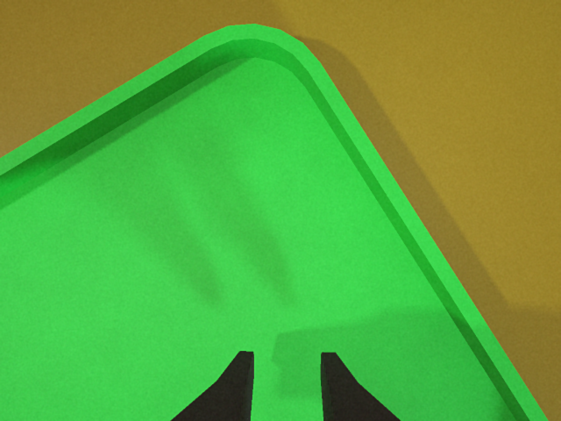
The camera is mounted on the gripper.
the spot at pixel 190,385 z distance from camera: 17.4 cm
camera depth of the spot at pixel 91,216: 17.8 cm
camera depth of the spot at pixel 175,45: 18.5 cm
